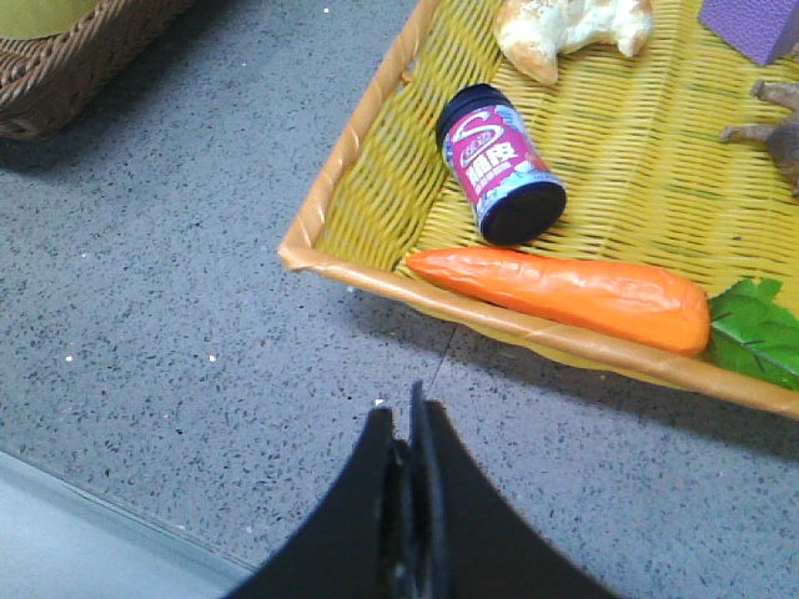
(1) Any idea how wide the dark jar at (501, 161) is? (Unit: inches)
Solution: 1.7 in
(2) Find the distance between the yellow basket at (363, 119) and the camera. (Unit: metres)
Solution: 0.317 m
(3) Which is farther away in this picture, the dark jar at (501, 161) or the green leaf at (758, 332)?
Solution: the dark jar
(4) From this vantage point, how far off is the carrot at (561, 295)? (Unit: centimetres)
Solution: 28.4 cm
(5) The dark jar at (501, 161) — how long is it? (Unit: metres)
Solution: 0.088 m
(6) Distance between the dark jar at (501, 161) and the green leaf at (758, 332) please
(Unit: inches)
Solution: 5.4 in
